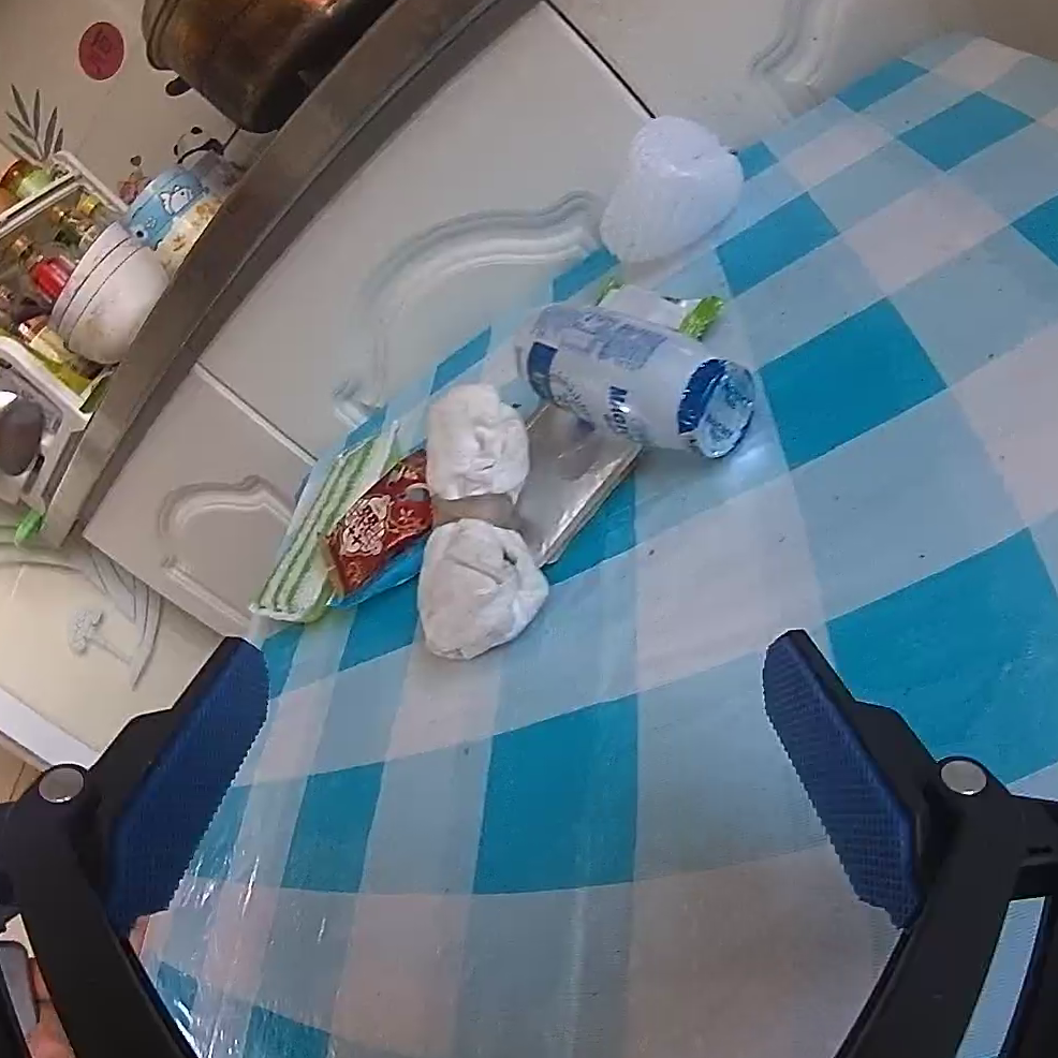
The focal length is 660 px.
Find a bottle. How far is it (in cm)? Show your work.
Location: (645, 384)
Edges: (614, 433), (654, 324)
Size in the image = sqrt((654 - 614)**2 + (433 - 324)**2) = 116 px
Physical size ~ 3.9 cm
Depth = focal length * physical size / size in the image = 660 * 3.9 / 116 = 22.2 cm
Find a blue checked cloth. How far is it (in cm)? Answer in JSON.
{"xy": [1051, 471], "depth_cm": 12.3}
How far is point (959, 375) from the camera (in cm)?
16.2
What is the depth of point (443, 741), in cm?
21.9
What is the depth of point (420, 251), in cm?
45.0
